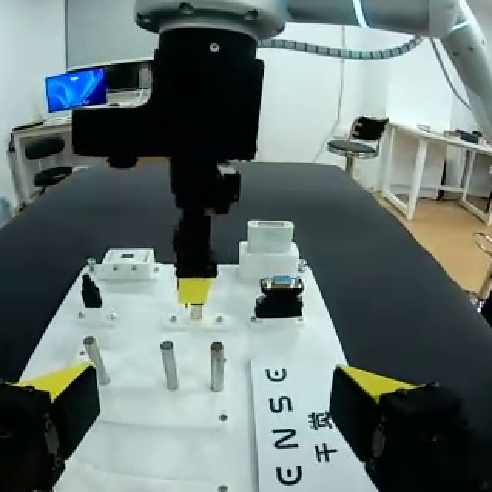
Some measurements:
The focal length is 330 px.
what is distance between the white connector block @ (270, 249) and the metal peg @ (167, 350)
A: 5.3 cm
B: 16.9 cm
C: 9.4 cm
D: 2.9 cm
B
